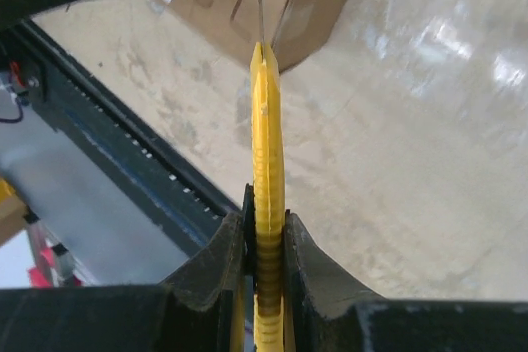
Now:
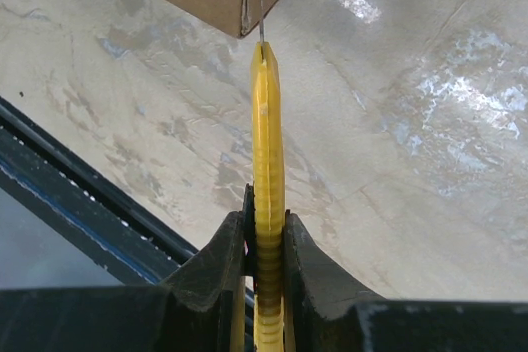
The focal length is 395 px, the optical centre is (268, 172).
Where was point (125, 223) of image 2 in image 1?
[173, 177]
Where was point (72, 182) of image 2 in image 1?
[135, 142]
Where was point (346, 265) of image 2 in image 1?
[347, 194]
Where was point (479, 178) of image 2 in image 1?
[443, 71]
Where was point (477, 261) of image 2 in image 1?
[460, 169]
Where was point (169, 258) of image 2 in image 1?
[207, 209]
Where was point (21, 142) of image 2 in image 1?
[100, 110]
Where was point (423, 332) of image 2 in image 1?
on the gripper
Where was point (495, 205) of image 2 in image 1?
[463, 99]
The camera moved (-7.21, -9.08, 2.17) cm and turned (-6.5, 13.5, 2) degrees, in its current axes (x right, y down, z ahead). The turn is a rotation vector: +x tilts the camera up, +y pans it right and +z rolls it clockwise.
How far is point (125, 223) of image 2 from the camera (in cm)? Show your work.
In image 1: (173, 177)
Lens distortion: small
With the camera's turn undone = (173, 177) rotated by (6.5, -13.5, -2) degrees = (65, 136)
Parallax in y = 136 - 223 = -87 px
Pixels from centre = 136 - 172 = -36 px
Depth = (focal length * move down - pixels from centre * move ahead) / parallax = (395 * (-9.08) - (-36) * 2.17) / (-87) = (-3586.6 - (-78.12)) / (-87) = -3508.48 / (-87) = 40.3 cm
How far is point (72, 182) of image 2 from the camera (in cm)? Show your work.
In image 1: (135, 142)
Lens distortion: small
With the camera's turn undone = (135, 142) rotated by (6.5, -13.5, -2) degrees = (15, 97)
Parallax in y = 97 - 182 = -85 px
Pixels from centre = 97 - 172 = -75 px
Depth = (focal length * move down - pixels from centre * move ahead) / parallax = (395 * (-9.08) - (-75) * 2.17) / (-85) = (-3586.6 - (-162.75)) / (-85) = -3423.85 / (-85) = 40.3 cm
